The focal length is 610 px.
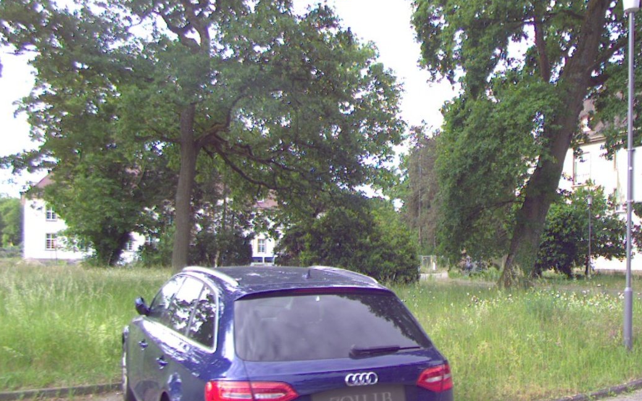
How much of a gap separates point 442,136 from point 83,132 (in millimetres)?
14187

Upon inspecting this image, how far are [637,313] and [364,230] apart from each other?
1788 centimetres

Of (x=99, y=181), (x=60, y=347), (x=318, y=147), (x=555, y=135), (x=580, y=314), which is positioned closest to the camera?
(x=60, y=347)

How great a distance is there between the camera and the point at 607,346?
7.84m

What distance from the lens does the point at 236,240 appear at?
1722 inches

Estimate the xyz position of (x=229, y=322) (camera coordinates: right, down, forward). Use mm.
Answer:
(-504, 659, 3403)

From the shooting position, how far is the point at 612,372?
696 centimetres

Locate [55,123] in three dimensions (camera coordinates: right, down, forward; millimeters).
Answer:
(-8732, -2392, 21321)

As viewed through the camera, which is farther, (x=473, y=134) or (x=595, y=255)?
(x=595, y=255)

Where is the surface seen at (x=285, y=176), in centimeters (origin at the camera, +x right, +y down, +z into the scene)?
(-155, -102, 2813)

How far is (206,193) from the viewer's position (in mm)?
44567

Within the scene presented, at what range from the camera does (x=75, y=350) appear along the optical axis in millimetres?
7460

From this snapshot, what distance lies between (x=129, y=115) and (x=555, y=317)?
38.3ft

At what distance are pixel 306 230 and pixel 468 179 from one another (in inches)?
444

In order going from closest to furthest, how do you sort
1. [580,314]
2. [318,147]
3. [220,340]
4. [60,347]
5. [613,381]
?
1. [220,340]
2. [613,381]
3. [60,347]
4. [580,314]
5. [318,147]

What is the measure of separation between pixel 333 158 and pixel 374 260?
15.4ft

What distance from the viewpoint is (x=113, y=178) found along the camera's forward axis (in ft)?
150

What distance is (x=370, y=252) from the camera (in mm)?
26846

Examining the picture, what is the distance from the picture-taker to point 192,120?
2418 cm

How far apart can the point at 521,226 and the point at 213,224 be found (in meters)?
27.1

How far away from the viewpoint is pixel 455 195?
66.6 feet

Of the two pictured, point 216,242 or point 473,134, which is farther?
point 216,242

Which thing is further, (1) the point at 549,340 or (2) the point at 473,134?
(2) the point at 473,134
